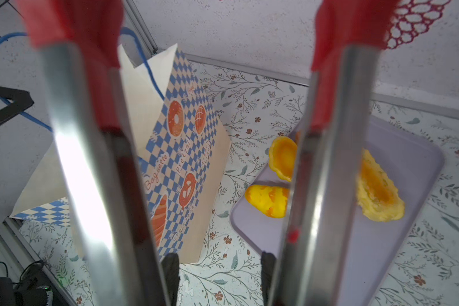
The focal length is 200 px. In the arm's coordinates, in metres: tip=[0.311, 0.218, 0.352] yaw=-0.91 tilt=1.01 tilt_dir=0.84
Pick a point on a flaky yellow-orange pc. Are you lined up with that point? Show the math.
Flaky yellow-orange pc: pixel (378, 191)
Where the gripper would land if lowered straight down: (265, 268)
Error right in the picture ≈ 0.214 m
Error up in the picture ≈ 0.110 m
Picture right, in the arm's axes = (cos(yaw), sin(yaw)) = (cos(-0.91), sin(-0.91)) = (0.614, -0.790)
Picture up, in the arm's axes = (-sin(yaw), cos(yaw)) = (0.790, 0.614)
Move = error right * picture right + error up * picture up = 0.214 * (0.614, -0.790) + 0.110 * (0.790, 0.614) = (0.218, -0.102) m
Target = tip + move = (0.311, 0.218) + (0.218, -0.102) = (0.529, 0.116) m
Distance to move = sqrt(0.218^2 + (-0.102)^2) = 0.241 m
Lined up (within 0.02 m)? 0.241 >= 0.02, so no
